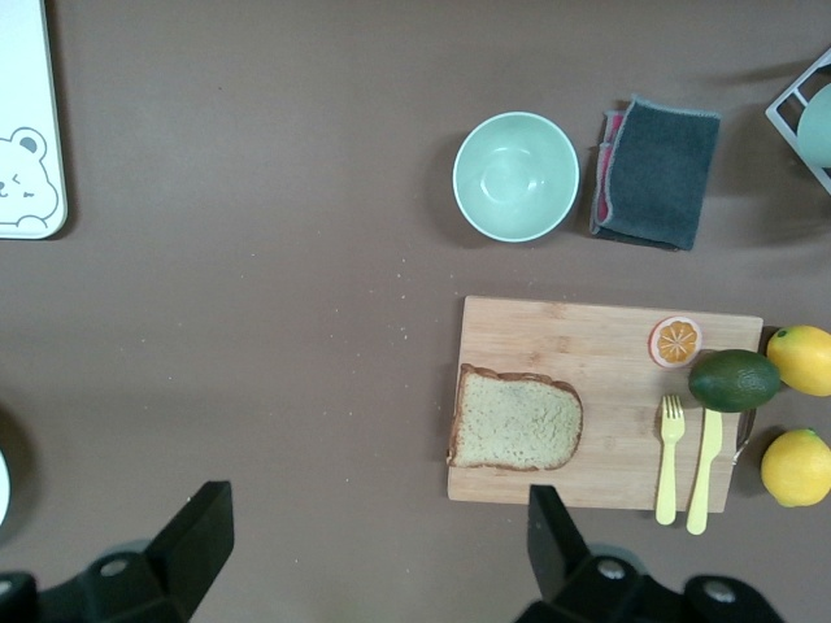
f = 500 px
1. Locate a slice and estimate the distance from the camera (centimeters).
[516, 417], 54.0 centimeters
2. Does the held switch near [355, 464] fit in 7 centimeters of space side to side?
I don't see any held switch in this image.
